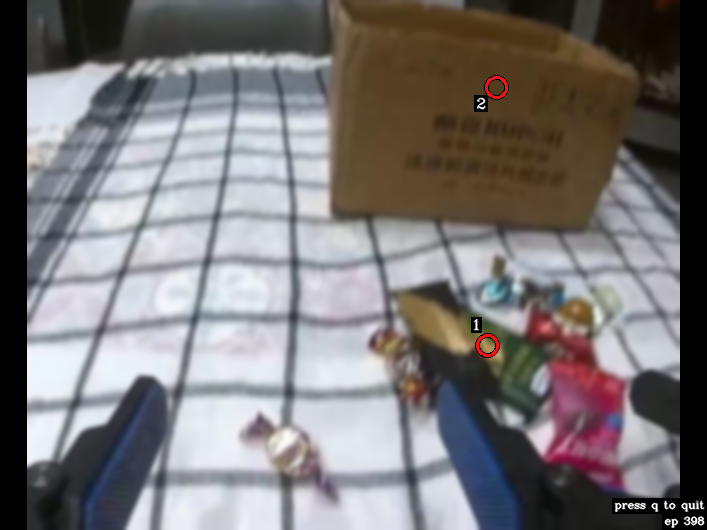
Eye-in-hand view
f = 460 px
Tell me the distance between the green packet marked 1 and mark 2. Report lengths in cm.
About 16.9cm
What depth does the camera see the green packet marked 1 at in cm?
About 26.3cm
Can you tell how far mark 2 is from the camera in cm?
About 28.6cm
